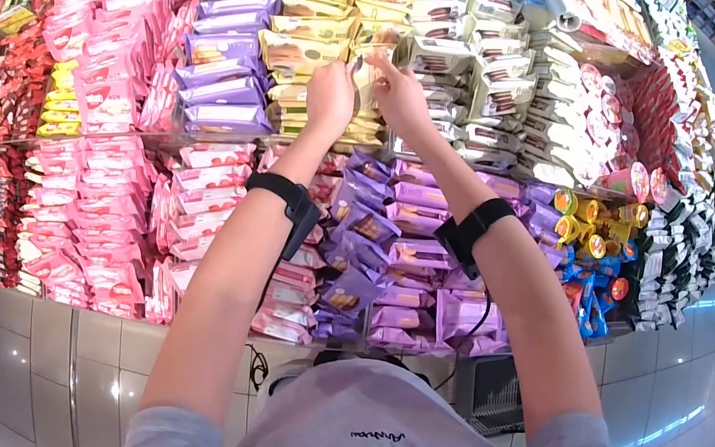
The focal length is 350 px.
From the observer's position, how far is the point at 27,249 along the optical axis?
1.544ft

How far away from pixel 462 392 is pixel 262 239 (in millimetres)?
1370

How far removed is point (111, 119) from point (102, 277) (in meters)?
0.247

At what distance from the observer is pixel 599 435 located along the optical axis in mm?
162

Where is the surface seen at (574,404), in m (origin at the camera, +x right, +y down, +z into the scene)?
(0.167, 0.132, 0.202)

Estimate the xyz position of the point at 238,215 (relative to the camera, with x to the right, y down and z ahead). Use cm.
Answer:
(-10.2, -0.7, 29.3)

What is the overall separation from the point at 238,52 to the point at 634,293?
900 millimetres

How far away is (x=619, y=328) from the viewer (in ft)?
1.965

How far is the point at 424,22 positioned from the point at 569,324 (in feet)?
1.460

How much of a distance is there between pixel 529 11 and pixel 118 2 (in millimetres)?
667

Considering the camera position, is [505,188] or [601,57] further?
[601,57]

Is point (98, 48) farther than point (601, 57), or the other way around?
point (601, 57)

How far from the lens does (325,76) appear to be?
0.396m

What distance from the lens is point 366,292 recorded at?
49.7cm

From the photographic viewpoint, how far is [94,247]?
42.7 cm

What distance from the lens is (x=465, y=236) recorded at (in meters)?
0.325

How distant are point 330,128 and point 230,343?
24.4cm

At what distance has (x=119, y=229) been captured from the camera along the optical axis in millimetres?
439

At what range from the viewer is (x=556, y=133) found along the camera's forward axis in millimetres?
583

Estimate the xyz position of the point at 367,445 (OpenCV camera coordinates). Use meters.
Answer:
(0.009, 0.149, 0.204)
